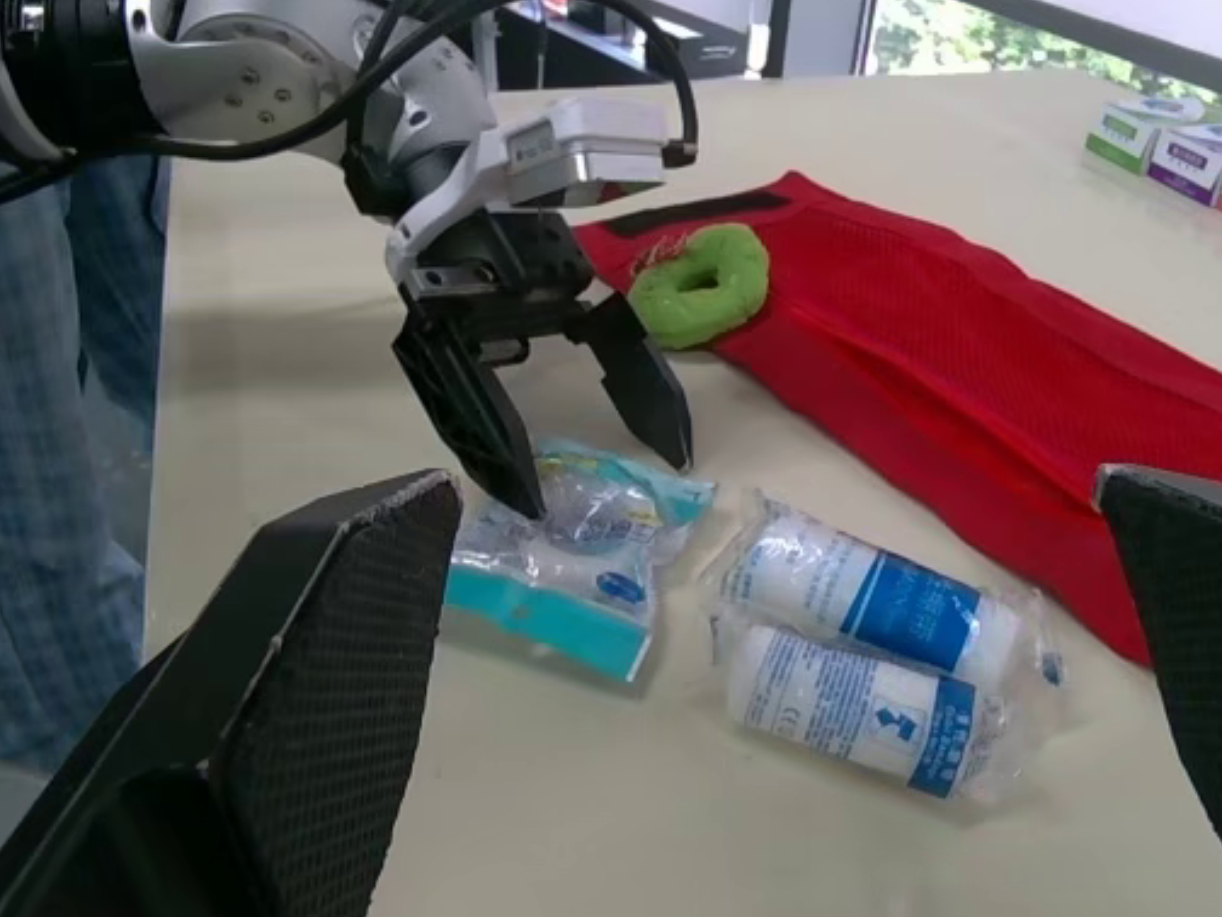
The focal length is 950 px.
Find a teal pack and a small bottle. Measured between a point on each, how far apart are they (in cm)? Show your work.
Teal pack: at (563, 581), depth ≈ 29.8 cm
Small bottle: at (924, 728), depth ≈ 24.0 cm
Difference in the image plane ≈ 10.4 cm
Depth difference = 29.8 − 24.0 = 5.8 cm
Straight-line distance = √(difference in the image plane² + depth difference²) = √(10.4² + 5.8²) = 11.9 cm
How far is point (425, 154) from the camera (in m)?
0.328
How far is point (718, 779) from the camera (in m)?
0.247
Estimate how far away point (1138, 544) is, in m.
0.094
